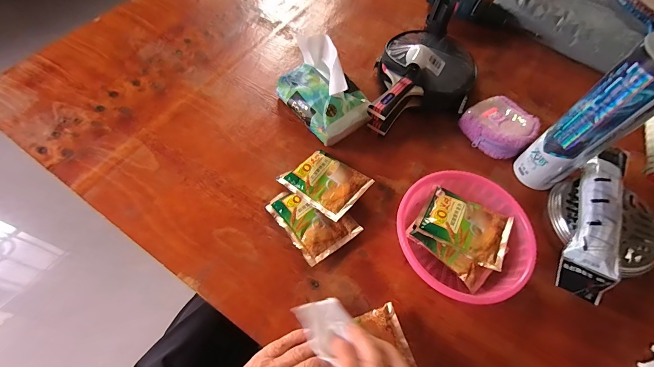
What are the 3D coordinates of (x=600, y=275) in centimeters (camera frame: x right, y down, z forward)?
(32.4, 11.0, 38.3)

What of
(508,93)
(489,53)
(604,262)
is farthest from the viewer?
(489,53)

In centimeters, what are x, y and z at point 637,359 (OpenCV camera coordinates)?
(37.6, 21.3, 39.2)

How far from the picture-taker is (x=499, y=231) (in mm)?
423

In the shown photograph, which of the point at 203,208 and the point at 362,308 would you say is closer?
the point at 362,308

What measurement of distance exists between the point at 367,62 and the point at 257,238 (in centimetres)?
39.6

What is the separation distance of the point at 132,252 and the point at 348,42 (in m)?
0.84

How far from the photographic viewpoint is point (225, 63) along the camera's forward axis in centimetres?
61.2

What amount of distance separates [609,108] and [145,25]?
77.4cm

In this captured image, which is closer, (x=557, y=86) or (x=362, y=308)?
(x=362, y=308)

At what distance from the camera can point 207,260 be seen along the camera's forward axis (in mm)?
429

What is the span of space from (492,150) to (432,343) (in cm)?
30.6

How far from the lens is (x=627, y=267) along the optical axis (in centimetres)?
42.7

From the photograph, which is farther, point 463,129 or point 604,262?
point 463,129

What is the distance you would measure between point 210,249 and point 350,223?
192 mm

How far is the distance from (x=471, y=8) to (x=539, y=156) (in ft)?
1.24

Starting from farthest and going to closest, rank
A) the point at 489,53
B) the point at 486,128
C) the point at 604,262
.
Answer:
1. the point at 489,53
2. the point at 486,128
3. the point at 604,262

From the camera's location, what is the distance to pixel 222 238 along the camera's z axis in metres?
0.44

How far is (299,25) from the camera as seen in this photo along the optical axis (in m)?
0.66

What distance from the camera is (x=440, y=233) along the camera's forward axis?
1.368 ft

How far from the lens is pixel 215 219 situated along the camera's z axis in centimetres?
45.3

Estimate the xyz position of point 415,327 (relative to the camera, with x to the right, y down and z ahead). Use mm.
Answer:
(109, 178, 399)

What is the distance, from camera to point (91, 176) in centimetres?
48.0
